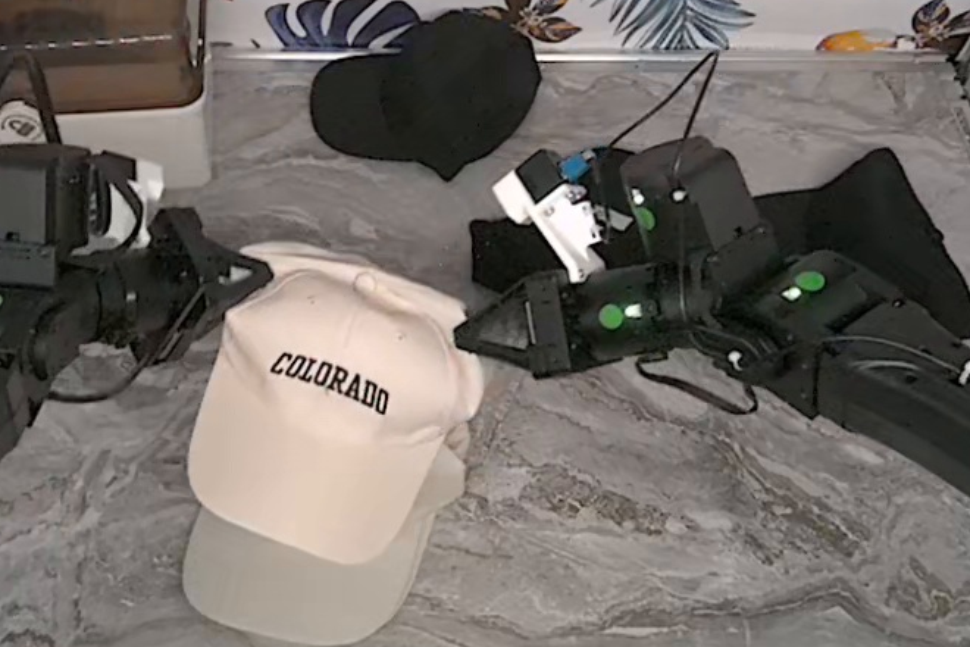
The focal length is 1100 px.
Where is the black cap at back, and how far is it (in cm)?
(471, 74), 119.0 cm
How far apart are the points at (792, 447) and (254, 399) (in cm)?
48.9
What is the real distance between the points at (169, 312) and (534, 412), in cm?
38.9
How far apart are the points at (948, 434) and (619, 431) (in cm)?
45.4
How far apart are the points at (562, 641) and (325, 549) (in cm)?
25.1
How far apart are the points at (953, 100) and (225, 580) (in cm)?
93.4
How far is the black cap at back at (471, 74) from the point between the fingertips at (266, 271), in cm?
45.9
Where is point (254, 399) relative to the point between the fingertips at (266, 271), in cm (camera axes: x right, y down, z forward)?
-0.2, 8.4, -5.1
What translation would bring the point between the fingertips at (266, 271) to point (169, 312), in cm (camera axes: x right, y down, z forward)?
-5.3, 2.0, -8.9
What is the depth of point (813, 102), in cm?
120.8
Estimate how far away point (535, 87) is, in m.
1.174
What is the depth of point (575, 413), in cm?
96.7
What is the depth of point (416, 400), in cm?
75.3
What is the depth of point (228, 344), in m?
0.781
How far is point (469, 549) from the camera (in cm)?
89.3
